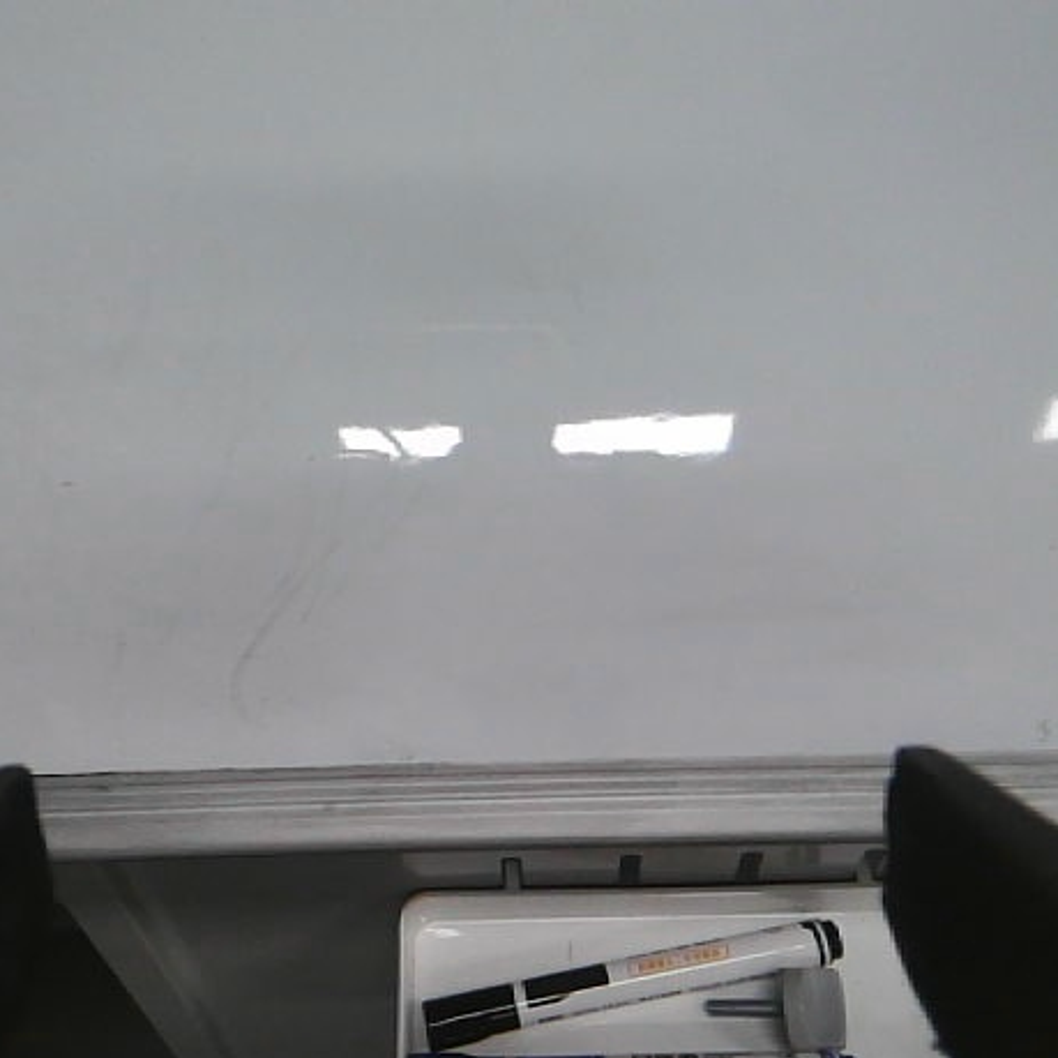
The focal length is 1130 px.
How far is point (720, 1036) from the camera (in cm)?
37.9
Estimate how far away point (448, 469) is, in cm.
25.2
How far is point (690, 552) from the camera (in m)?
0.253
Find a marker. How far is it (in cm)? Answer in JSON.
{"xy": [471, 1015], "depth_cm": 37.6}
